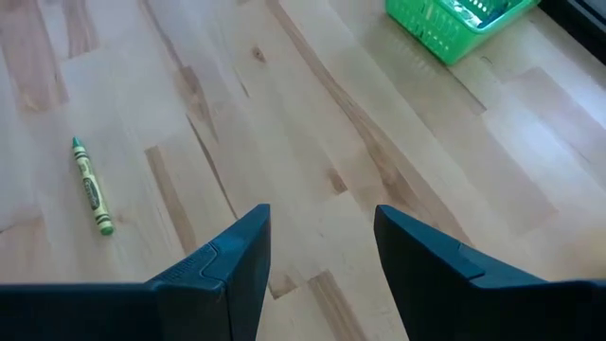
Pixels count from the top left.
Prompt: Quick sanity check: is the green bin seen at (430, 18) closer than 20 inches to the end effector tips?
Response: yes

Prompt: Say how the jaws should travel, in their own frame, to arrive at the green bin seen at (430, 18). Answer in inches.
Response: right 3.9 inches, then up 3.3 inches, then forward 7.6 inches

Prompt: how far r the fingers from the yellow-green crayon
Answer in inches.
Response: 8.6 inches

